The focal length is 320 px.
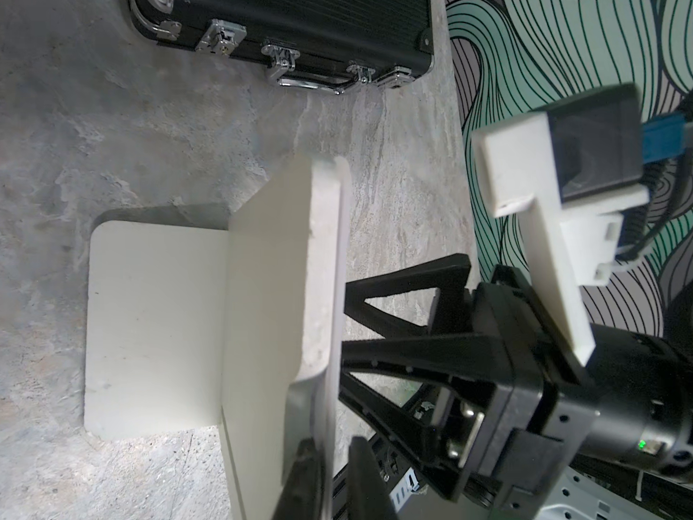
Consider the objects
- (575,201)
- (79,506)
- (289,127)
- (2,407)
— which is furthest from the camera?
(289,127)

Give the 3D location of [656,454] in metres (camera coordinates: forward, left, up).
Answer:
(0.130, -0.122, -0.072)

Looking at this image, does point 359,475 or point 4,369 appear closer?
point 359,475

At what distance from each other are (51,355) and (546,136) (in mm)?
297

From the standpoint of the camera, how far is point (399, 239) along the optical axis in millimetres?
445

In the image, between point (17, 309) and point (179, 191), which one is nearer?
point (17, 309)

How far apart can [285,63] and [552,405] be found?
0.288 meters

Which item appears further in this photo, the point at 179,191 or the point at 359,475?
the point at 179,191

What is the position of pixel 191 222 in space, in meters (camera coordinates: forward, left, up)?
(0.261, 0.129, 0.029)

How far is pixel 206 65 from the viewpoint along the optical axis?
0.868ft

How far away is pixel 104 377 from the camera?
22.2 cm

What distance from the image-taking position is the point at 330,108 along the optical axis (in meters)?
0.356

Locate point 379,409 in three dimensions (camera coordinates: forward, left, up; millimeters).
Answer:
(147, -15, -65)

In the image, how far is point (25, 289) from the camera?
19.4cm

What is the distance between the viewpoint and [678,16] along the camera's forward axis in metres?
0.397

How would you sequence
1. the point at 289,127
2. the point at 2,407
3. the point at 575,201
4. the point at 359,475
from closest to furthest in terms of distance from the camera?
the point at 359,475
the point at 575,201
the point at 2,407
the point at 289,127

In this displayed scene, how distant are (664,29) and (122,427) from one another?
0.689 meters

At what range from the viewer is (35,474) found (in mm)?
199

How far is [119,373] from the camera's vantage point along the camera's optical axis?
22.8cm

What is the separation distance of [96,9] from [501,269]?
312 millimetres

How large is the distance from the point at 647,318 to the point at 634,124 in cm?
56.3

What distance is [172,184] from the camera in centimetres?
25.0

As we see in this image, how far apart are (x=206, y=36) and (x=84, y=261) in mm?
174
